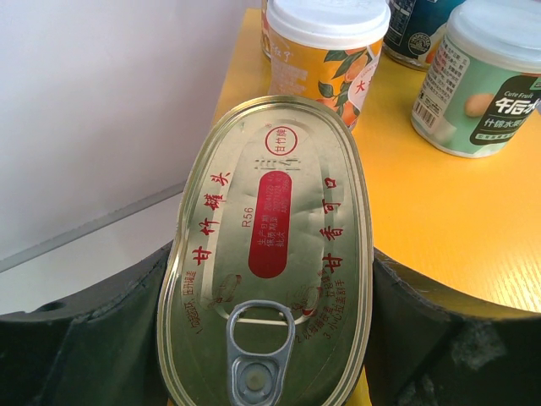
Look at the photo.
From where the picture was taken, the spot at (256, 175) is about 14.3 centimetres away.
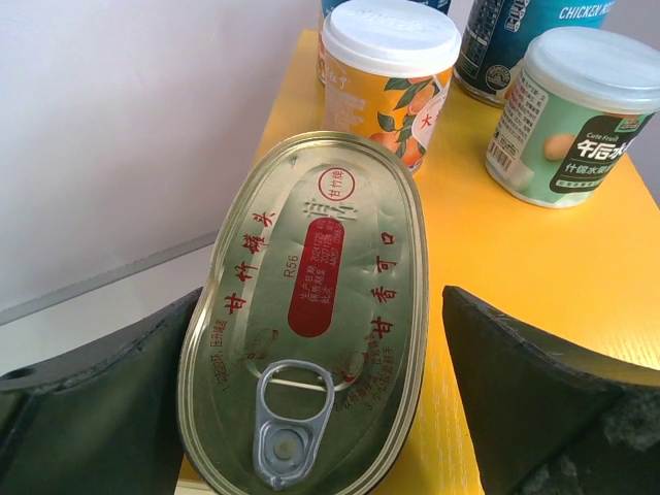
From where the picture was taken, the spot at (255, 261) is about 13.8 centimetres away.
